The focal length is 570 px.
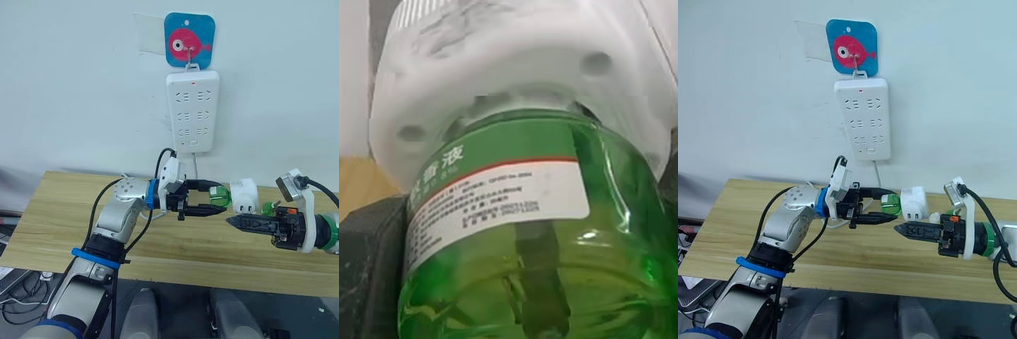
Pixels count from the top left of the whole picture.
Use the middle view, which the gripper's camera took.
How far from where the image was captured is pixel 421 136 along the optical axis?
0.321 feet

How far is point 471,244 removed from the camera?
70 millimetres

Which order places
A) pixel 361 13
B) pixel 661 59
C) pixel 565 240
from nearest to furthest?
pixel 565 240
pixel 661 59
pixel 361 13

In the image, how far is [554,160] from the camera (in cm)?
7.5

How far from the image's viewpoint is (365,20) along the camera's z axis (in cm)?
61.0

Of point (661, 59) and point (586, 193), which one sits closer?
point (586, 193)

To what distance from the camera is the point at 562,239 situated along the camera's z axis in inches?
2.66

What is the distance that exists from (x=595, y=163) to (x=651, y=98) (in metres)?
0.030

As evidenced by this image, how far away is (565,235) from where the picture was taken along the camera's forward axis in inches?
2.67

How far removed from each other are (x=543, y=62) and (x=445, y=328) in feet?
0.142

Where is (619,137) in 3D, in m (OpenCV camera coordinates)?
(0.016, -0.005, 0.085)

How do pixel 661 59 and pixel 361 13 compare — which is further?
pixel 361 13

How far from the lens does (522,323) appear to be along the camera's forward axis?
0.243ft

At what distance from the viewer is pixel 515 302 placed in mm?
71

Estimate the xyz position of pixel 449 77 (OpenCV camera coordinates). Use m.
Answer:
(-0.010, -0.015, 0.090)

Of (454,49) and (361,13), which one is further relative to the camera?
(361,13)

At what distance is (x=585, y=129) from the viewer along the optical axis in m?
0.083

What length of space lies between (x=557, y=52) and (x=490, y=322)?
0.141 feet

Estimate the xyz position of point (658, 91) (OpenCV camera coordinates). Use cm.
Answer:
(2.6, -1.4, 10.0)

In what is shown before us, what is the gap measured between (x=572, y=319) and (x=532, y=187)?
0.060 ft

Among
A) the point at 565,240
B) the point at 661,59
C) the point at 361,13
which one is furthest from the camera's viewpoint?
the point at 361,13

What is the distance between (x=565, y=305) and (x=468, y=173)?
0.072 feet

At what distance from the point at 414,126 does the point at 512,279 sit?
39 mm
